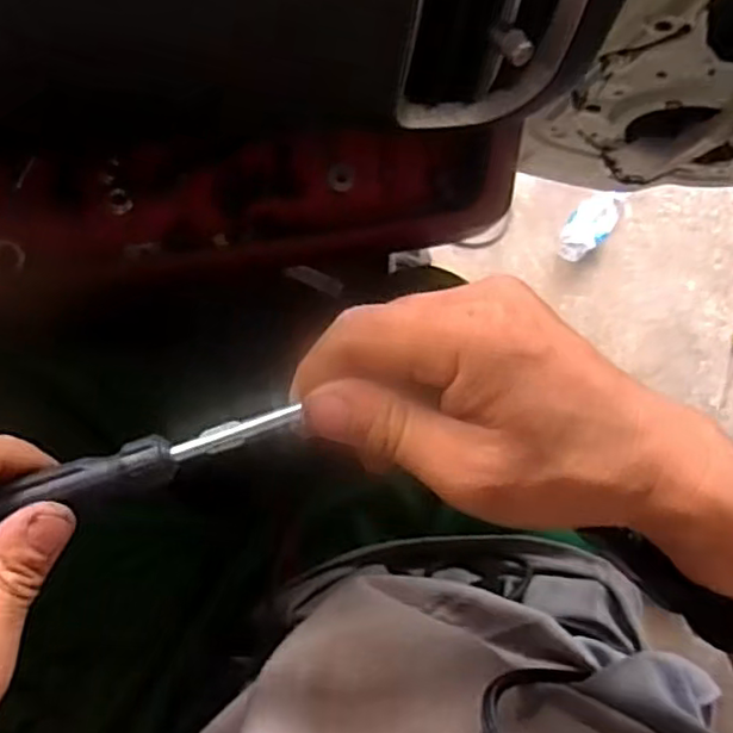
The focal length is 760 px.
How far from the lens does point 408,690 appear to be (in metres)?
0.346

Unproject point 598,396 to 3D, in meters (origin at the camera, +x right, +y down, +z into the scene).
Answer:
(0.074, 0.010, 0.246)

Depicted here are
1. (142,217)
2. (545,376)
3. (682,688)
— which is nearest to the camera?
(545,376)

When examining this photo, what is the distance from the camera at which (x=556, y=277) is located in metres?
1.700

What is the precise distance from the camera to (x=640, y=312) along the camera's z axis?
1.697 m

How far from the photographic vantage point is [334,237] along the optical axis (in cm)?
48.5

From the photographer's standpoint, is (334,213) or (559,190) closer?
(334,213)

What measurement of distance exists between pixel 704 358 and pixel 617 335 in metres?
0.210

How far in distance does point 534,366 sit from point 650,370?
160.8 centimetres

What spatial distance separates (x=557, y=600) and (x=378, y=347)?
289 mm

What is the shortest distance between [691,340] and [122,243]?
156.7cm

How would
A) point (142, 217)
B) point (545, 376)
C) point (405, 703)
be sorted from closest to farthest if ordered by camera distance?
point (545, 376) < point (405, 703) < point (142, 217)

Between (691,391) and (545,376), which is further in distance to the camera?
(691,391)

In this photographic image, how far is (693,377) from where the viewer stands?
5.746 feet

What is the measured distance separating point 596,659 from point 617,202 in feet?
4.753

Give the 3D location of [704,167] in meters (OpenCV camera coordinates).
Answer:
(0.424, -0.249, 0.975)

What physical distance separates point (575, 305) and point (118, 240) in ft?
4.695

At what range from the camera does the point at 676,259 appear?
66.27 inches

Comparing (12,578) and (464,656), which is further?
(464,656)

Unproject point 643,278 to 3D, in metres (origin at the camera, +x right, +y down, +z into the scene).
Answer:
(0.596, -0.190, 1.666)

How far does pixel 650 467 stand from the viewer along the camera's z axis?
0.251 m

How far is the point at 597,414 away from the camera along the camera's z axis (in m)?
0.244

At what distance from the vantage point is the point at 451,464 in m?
0.243
